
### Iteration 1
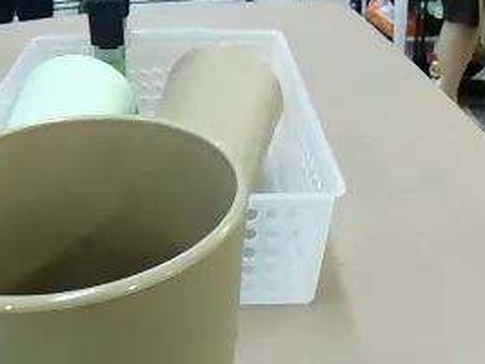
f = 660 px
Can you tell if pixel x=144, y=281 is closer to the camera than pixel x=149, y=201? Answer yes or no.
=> yes

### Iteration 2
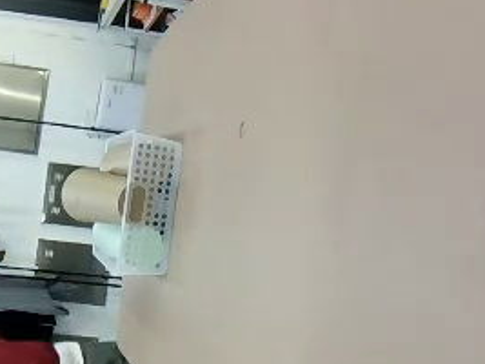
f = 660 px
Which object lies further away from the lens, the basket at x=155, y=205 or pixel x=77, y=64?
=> pixel x=77, y=64
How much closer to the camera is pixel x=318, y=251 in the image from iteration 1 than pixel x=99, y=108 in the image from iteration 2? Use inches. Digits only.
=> 154.0
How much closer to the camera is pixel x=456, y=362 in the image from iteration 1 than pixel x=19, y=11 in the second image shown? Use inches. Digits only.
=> 152.9
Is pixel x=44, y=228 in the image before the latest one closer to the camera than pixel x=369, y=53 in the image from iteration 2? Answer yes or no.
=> yes
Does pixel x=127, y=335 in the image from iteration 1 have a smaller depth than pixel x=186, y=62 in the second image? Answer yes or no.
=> yes
